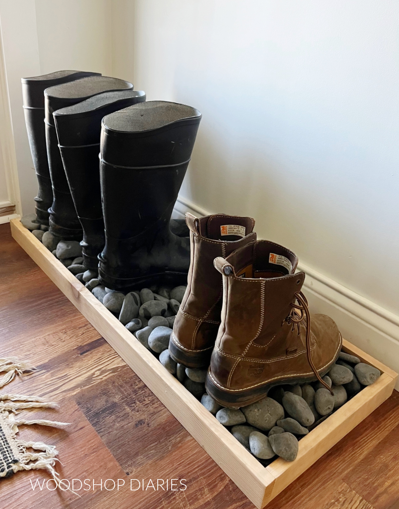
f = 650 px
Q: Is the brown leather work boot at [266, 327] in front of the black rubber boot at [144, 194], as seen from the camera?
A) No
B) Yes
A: B
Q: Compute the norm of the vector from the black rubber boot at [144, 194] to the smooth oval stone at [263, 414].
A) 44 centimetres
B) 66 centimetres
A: A
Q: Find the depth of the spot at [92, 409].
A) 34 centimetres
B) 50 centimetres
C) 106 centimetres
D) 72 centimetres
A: C
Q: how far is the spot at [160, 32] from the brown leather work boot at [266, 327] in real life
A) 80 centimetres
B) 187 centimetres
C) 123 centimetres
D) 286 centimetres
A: A
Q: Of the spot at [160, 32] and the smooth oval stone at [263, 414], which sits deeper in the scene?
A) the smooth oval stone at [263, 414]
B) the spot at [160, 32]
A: B
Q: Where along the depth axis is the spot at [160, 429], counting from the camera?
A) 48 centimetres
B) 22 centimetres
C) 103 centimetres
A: C
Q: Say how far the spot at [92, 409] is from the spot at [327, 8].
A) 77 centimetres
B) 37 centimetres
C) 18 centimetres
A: A
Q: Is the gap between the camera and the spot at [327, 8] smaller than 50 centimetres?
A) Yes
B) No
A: B
